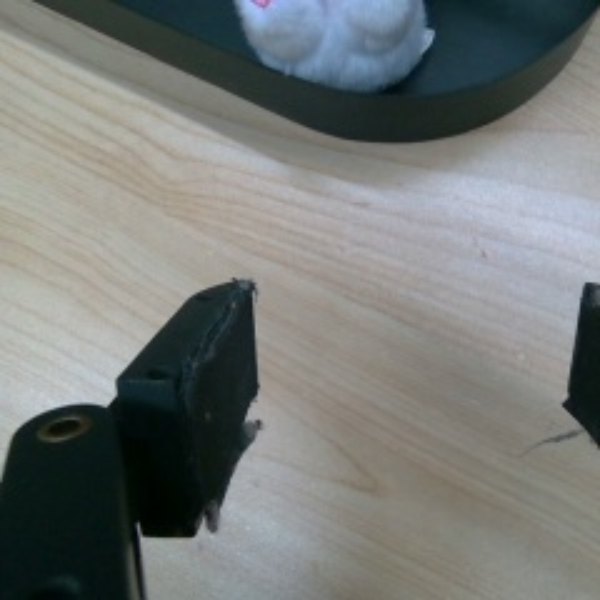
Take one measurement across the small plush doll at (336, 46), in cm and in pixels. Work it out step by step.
Real span ~ 5.2 cm
Edges: (253, 46), (428, 46)
Apparent span = 428 - 253 = 175 px
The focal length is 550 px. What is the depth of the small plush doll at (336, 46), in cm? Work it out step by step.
Distance = focal length * real span / apparent span = 550 * 5.2 / 175 = 16.3 cm
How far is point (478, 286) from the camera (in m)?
0.174
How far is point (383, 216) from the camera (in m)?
0.179
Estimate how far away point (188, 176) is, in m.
0.183
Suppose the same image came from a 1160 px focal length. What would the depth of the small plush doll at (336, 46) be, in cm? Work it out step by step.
Distance = focal length * real span / apparent span = 1160 * 5.2 / 175 = 34.5 cm
